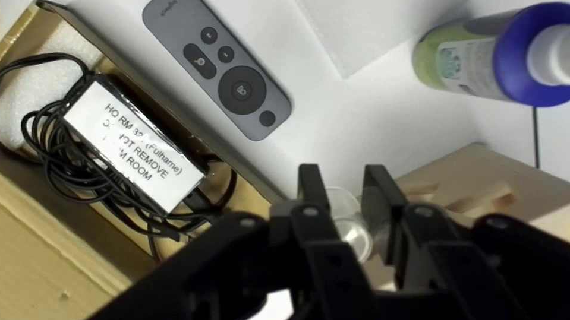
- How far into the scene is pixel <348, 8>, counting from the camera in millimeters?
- 333 mm
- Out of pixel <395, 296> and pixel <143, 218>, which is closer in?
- Pixel <395, 296>
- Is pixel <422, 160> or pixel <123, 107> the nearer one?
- Pixel <123, 107>
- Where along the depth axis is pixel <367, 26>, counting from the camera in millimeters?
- 337 mm
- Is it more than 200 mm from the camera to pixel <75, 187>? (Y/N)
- Y
